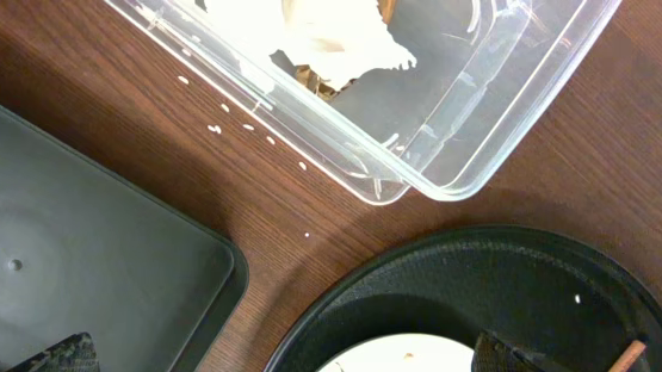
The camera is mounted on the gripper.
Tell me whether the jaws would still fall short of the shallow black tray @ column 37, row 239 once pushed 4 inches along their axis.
yep

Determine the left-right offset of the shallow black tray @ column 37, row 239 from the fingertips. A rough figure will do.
left: 7 inches

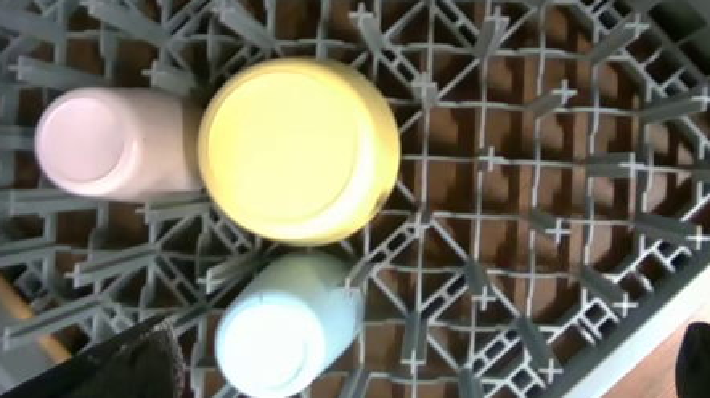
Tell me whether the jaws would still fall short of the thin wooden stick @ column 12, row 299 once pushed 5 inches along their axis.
yep

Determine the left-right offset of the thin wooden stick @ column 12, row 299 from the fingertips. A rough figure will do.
left: 11 inches

